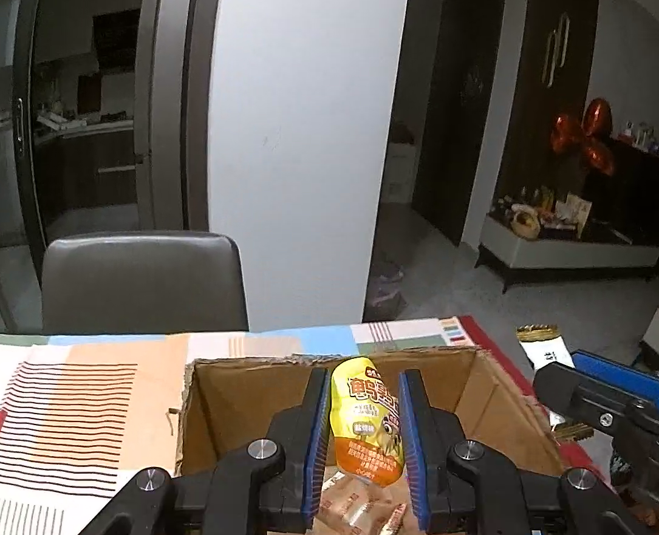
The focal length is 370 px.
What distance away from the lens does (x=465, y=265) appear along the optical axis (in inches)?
97.59

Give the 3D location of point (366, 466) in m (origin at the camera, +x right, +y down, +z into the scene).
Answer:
(0.010, 0.059, 0.100)

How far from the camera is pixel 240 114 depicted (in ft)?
3.545

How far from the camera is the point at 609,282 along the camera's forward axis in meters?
2.479

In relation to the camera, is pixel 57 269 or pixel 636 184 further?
pixel 636 184

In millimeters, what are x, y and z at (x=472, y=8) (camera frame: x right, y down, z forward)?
(1060, -2063, 2265)

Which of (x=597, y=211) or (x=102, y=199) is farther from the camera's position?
(x=102, y=199)

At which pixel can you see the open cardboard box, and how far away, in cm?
[497,394], 25.9 cm

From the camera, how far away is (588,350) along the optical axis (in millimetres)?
1683

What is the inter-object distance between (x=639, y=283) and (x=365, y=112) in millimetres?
3070

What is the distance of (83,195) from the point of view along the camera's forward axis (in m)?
2.755

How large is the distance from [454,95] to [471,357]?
9.728ft

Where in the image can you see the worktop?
[35,419]

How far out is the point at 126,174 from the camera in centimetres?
278.7

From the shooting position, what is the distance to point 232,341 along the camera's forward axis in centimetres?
50.2

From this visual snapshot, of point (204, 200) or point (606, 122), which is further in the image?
point (606, 122)

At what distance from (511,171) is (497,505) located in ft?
8.323

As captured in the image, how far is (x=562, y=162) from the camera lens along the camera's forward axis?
86.07 inches

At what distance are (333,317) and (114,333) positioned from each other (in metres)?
1.069
